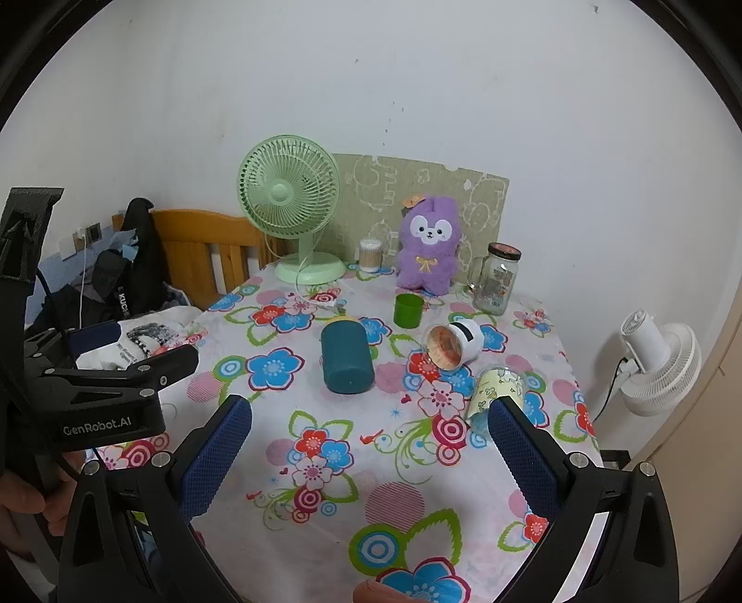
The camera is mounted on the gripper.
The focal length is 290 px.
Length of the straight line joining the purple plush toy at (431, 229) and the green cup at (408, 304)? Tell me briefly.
The distance is about 19.1 cm.
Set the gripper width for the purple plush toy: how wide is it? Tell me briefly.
Somewhere near 12.2 cm.
